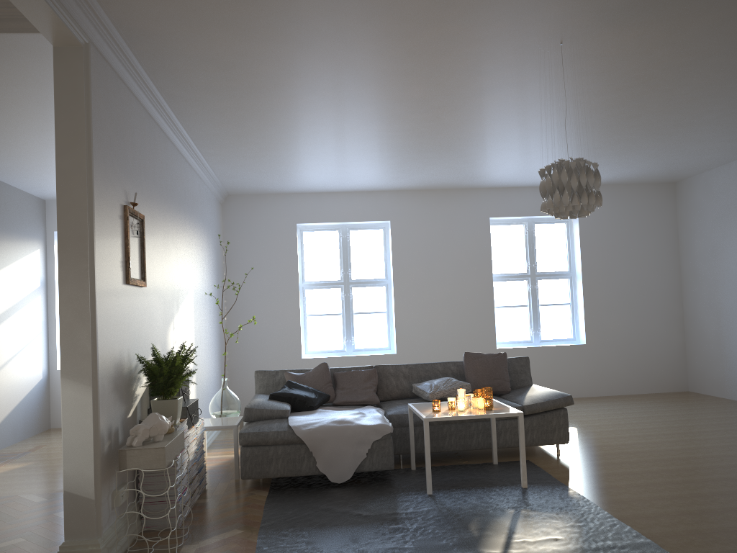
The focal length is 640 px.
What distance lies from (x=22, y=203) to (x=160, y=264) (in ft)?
11.9

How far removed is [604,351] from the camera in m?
8.40

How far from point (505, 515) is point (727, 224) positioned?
5.58 metres

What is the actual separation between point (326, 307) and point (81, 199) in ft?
17.4

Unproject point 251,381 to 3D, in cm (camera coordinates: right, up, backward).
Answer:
(-146, -119, -798)

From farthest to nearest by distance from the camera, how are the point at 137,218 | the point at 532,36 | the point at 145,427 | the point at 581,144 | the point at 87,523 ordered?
1. the point at 581,144
2. the point at 137,218
3. the point at 532,36
4. the point at 145,427
5. the point at 87,523

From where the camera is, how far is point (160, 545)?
3.47m

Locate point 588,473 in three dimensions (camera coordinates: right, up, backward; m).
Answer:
(1.57, -1.34, -4.57)

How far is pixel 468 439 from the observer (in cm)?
505

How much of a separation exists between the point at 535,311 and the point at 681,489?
4601 mm

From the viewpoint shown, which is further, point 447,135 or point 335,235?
point 335,235

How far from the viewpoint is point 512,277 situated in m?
8.55

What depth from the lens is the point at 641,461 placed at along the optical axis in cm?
483

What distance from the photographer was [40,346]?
7.55 m

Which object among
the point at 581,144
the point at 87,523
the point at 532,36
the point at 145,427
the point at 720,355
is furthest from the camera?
the point at 720,355

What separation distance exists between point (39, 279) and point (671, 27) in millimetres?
7019

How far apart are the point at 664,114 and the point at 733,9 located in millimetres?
1996

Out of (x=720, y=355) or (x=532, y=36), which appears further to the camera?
(x=720, y=355)

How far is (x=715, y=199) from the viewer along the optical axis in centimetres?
776

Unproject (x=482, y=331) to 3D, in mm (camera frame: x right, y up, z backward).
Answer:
(1478, -583, -8271)

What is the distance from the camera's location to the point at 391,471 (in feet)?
15.9

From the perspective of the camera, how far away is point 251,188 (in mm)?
7693

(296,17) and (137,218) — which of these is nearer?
(296,17)
